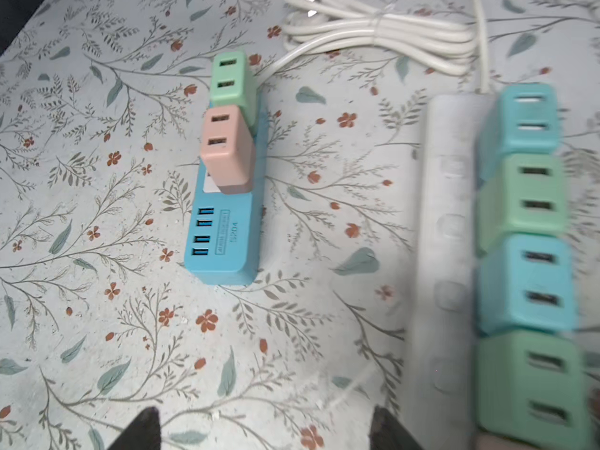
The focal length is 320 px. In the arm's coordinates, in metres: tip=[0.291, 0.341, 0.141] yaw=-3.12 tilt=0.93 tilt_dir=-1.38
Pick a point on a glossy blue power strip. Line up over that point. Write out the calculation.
Glossy blue power strip: pixel (225, 241)
Spot straight below the gripper: (308, 413)
Offset right in the picture ~ -0.050 m
Offset up in the picture ~ 0.106 m
Picture right, in the arm's axes = (cos(yaw), sin(yaw)) = (cos(-3.12), sin(-3.12)) = (-1.000, -0.022)
Picture up, in the arm's axes = (-sin(yaw), cos(yaw)) = (0.022, -1.000)
Move = offset right * picture right + offset up * picture up = -0.050 * (-1.000, -0.022) + 0.106 * (0.022, -1.000) = (0.052, -0.105) m
Target = tip + move = (0.291, 0.341) + (0.052, -0.105) = (0.343, 0.236) m
Distance to move = sqrt(0.052**2 + (-0.105)**2) = 0.117 m
Lined up to begin with (within 0.02 m)? 0.117 >= 0.02, so no
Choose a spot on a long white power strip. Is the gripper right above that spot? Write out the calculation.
Long white power strip: pixel (442, 236)
Spot straight below the gripper: (308, 413)
Offset right in the picture ~ 0.094 m
Offset up in the picture ~ 0.093 m
Picture right, in the arm's axes = (cos(yaw), sin(yaw)) = (cos(-3.12), sin(-3.12)) = (-1.000, -0.022)
Picture up, in the arm's axes = (-sin(yaw), cos(yaw)) = (0.022, -1.000)
Move = offset right * picture right + offset up * picture up = 0.094 * (-1.000, -0.022) + 0.093 * (0.022, -1.000) = (-0.092, -0.095) m
Target = tip + move = (0.291, 0.341) + (-0.092, -0.095) = (0.199, 0.246) m
Distance to move = sqrt((-0.092)**2 + (-0.095)**2) = 0.132 m
Lined up (within 0.02 m)? 0.132 >= 0.02, so no
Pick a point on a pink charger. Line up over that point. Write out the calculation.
Pink charger: pixel (225, 149)
Spot straight below the gripper: (308, 413)
Offset right in the picture ~ -0.035 m
Offset up in the picture ~ 0.144 m
Picture right, in the arm's axes = (cos(yaw), sin(yaw)) = (cos(-3.12), sin(-3.12)) = (-1.000, -0.022)
Picture up, in the arm's axes = (-sin(yaw), cos(yaw)) = (0.022, -1.000)
Move = offset right * picture right + offset up * picture up = -0.035 * (-1.000, -0.022) + 0.144 * (0.022, -1.000) = (0.038, -0.143) m
Target = tip + move = (0.291, 0.341) + (0.038, -0.143) = (0.329, 0.198) m
Distance to move = sqrt(0.038**2 + (-0.143)**2) = 0.148 m
Lined up to begin with (within 0.02 m)? 0.148 >= 0.02, so no
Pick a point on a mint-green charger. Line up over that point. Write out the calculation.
Mint-green charger: pixel (231, 81)
Spot straight below the gripper: (308, 413)
Offset right in the picture ~ -0.033 m
Offset up in the picture ~ 0.200 m
Picture right, in the arm's axes = (cos(yaw), sin(yaw)) = (cos(-3.12), sin(-3.12)) = (-1.000, -0.022)
Picture up, in the arm's axes = (-sin(yaw), cos(yaw)) = (0.022, -1.000)
Move = offset right * picture right + offset up * picture up = -0.033 * (-1.000, -0.022) + 0.200 * (0.022, -1.000) = (0.037, -0.199) m
Target = tip + move = (0.291, 0.341) + (0.037, -0.199) = (0.328, 0.142) m
Distance to move = sqrt(0.037**2 + (-0.199)**2) = 0.202 m
Lined up to begin with (within 0.02 m)? 0.202 >= 0.02, so no
